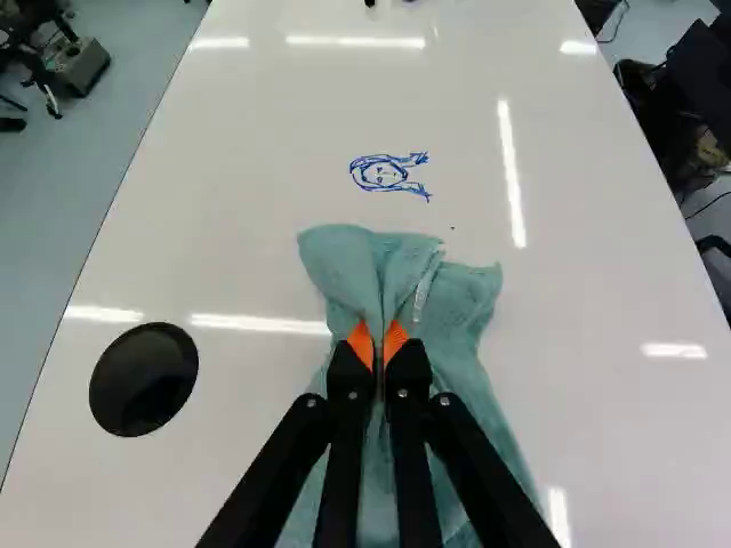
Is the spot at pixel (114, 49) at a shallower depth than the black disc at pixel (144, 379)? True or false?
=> False.
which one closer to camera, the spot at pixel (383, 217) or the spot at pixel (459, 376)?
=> That would be the spot at pixel (459, 376).
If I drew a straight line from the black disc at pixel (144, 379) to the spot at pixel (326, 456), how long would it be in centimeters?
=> Estimated: 16.5 cm.
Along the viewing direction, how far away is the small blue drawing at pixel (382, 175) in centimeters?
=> Close to 29.3 cm.
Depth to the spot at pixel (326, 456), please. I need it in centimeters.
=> About 16.6 cm from the camera.
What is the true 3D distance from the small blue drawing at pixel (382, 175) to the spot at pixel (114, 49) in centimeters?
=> It's about 268.9 cm.
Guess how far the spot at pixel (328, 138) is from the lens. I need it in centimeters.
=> The camera is 31.3 cm from the spot at pixel (328, 138).
